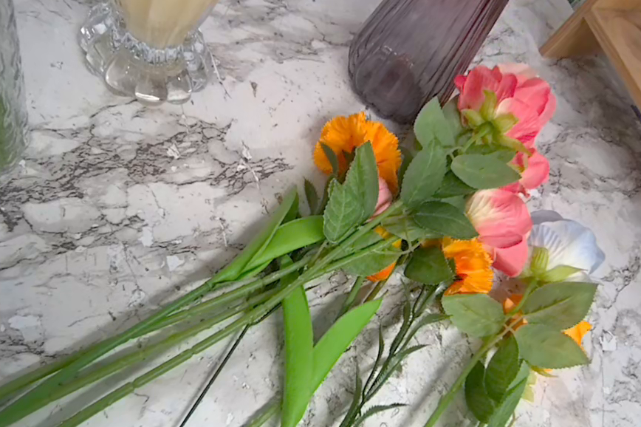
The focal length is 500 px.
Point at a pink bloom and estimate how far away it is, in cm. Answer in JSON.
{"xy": [496, 210], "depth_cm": 37.0}
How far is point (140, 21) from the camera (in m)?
0.311
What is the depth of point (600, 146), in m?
0.627
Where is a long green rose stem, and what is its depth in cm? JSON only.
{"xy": [452, 395], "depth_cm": 36.2}
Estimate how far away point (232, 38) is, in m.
0.430
